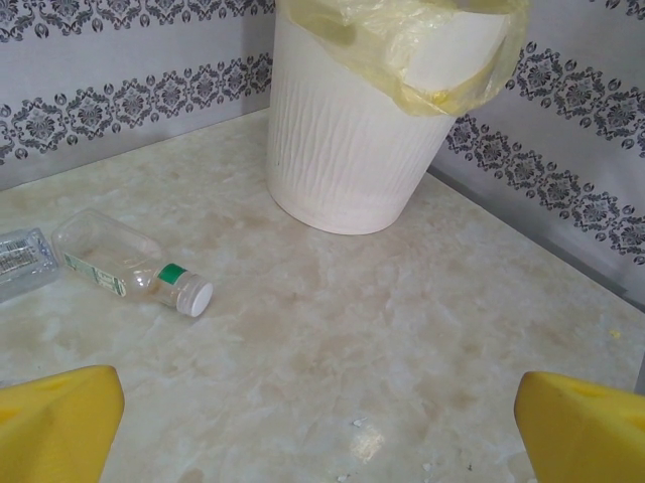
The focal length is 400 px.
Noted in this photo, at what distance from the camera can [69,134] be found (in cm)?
50.4

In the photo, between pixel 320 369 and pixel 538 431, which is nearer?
pixel 538 431

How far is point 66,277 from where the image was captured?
1.385ft

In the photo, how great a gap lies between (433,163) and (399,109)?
37.5 centimetres

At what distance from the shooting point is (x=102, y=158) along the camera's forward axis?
1.832 feet

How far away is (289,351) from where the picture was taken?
1.361 ft

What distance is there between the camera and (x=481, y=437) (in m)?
0.392

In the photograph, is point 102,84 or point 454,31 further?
point 102,84

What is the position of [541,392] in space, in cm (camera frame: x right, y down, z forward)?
(4.9, 3.2, 8.5)

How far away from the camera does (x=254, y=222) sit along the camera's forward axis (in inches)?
21.04

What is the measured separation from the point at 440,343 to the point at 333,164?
24.4 cm

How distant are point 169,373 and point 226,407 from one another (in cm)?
6.3

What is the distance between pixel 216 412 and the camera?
359 mm

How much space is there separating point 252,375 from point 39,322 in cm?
21.3

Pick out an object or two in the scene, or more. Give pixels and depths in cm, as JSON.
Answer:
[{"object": "white cap", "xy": [196, 299], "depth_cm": 39.0}, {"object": "yellowish bag", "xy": [418, 89], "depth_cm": 37.8}, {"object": "bin", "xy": [353, 151], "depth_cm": 44.3}]

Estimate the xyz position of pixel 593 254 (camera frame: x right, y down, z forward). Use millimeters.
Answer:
(439, 15, 620)

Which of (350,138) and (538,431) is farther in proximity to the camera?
(350,138)

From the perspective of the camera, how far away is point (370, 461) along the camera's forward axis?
14.04 inches
